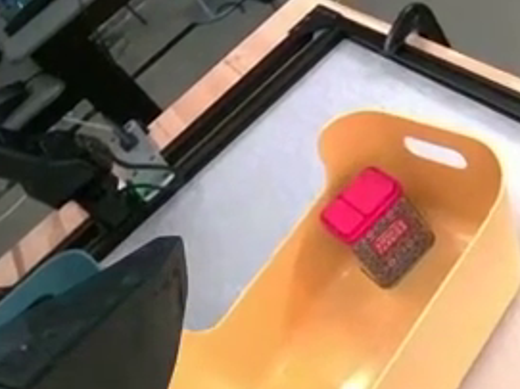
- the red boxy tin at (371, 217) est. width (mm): 58
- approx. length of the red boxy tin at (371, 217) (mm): 89
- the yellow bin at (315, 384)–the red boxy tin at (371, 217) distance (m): 0.149
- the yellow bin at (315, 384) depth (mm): 514
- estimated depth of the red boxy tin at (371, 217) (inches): 19.2
